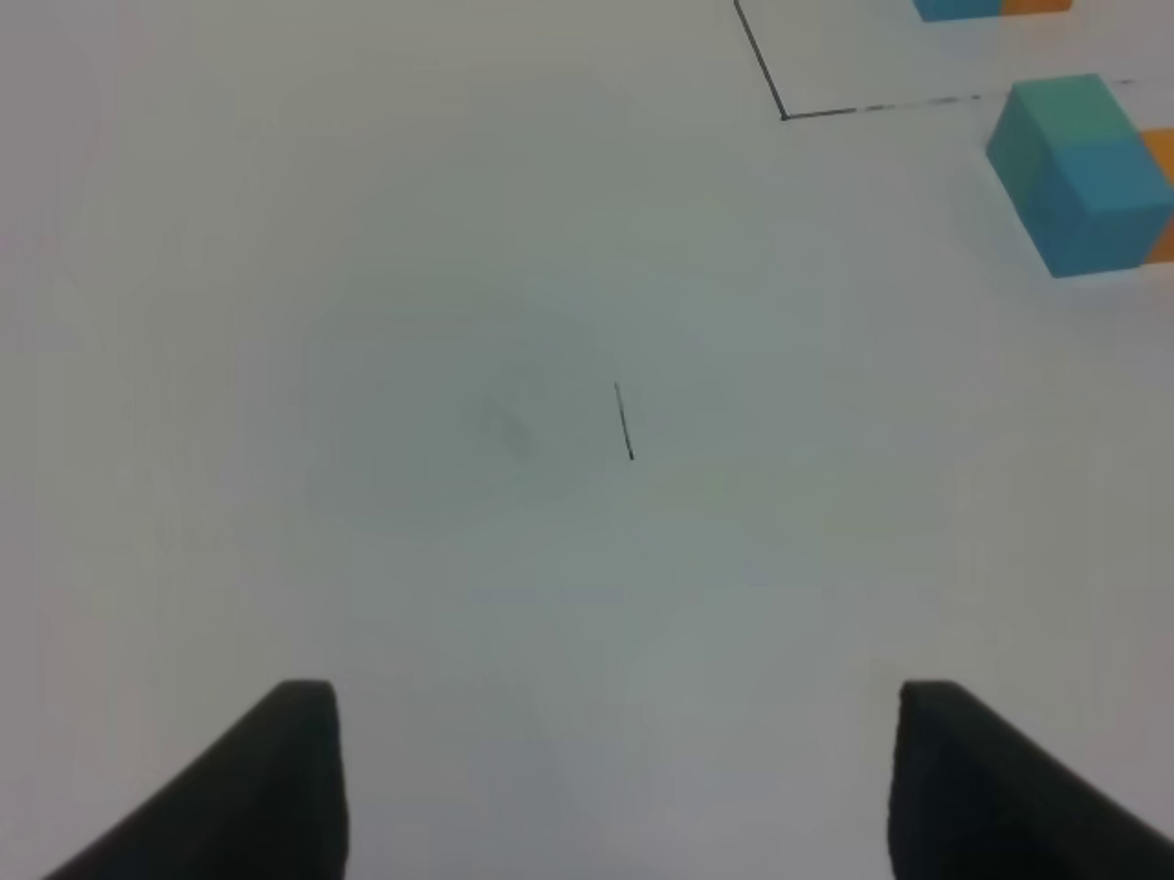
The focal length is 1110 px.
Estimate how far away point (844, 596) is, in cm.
36.7
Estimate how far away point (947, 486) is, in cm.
39.1
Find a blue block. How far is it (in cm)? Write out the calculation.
Position in the image: (1097, 209)
Edges: (1088, 142), (1103, 269)
Apparent size = √((1103 − 1088)² + (269 − 142)²) = 128 px
Physical size ≈ 4.9 cm
Depth = focal length × physical size / apparent size = 1110 × 4.9 / 128 = 42.5 cm
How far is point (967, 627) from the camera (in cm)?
36.2
